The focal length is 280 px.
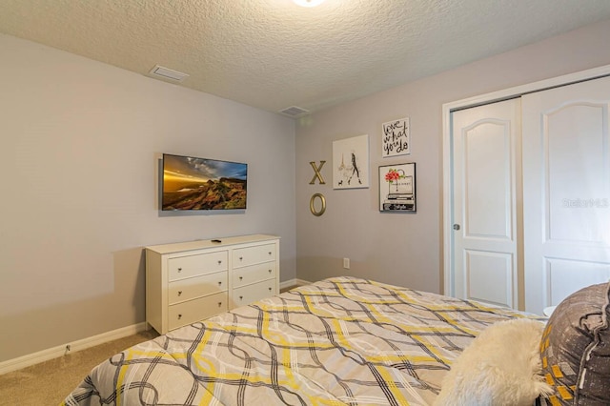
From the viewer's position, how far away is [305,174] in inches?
163

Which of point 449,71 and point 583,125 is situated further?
point 449,71

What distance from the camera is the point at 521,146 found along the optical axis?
2.39 m

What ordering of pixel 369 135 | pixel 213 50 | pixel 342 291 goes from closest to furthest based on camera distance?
pixel 342 291 → pixel 213 50 → pixel 369 135

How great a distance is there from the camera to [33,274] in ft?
7.23

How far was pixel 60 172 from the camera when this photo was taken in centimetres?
232

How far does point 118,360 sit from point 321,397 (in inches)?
30.8

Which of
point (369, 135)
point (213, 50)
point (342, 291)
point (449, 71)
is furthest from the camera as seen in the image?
point (369, 135)

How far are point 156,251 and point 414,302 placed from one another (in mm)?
2191

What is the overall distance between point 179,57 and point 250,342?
243 cm

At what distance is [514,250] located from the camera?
2.46 metres

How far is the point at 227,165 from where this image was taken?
3.31 metres

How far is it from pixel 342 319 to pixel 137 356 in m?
0.91

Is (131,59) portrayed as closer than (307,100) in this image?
Yes

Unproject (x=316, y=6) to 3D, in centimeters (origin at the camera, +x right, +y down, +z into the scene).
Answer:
(8, -131, 185)

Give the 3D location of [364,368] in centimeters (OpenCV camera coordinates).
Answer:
(22, 60, 101)

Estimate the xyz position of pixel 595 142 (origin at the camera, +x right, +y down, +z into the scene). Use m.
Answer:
(2.16, -0.45, 2.07)

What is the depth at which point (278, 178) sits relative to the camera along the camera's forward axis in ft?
13.3

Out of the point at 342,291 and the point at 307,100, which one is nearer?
the point at 342,291

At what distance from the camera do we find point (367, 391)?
882 millimetres

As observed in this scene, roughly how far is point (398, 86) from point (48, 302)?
3.89m

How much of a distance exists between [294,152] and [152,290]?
2.63 m

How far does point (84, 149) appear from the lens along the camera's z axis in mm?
2441
